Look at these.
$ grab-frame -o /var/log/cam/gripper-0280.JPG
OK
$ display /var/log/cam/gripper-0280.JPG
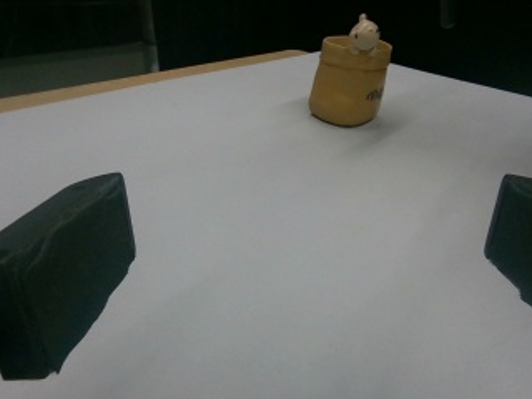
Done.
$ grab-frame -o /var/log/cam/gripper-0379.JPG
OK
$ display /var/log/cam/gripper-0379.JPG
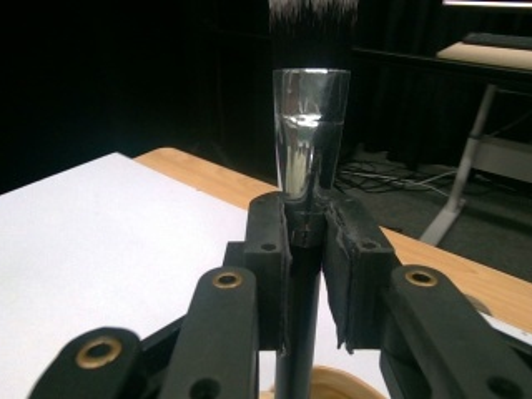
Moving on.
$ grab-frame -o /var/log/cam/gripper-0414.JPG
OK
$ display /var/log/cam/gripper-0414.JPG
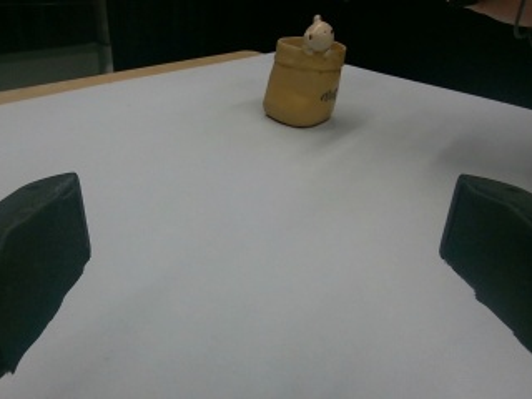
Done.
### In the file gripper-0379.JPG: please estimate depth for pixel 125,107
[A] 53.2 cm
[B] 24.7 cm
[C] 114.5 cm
C

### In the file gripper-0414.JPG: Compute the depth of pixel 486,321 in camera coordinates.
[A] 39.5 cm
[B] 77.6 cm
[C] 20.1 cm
C

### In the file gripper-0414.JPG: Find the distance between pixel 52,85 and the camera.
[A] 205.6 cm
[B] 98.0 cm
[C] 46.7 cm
C

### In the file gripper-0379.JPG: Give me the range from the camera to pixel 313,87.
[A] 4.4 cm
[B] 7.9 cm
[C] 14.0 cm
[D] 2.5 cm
B

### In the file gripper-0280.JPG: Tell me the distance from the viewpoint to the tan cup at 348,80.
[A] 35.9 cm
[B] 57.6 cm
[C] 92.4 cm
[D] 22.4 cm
A

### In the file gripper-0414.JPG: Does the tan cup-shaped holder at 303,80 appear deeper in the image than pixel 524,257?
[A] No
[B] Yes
B

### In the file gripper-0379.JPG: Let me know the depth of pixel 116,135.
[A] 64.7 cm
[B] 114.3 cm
B

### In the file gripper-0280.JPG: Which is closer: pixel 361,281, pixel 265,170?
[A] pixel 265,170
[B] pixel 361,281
B

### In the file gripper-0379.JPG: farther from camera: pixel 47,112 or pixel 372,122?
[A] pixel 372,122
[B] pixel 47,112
A

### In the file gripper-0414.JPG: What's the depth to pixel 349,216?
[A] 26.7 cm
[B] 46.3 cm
A

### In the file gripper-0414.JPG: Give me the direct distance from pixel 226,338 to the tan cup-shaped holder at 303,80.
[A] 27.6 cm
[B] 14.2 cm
A

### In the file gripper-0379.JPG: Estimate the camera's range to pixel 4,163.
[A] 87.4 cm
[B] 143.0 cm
A

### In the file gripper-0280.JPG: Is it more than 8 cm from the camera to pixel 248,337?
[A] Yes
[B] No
A

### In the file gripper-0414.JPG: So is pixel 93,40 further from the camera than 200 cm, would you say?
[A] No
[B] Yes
A

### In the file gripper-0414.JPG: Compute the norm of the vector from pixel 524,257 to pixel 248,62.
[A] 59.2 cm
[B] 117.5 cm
A

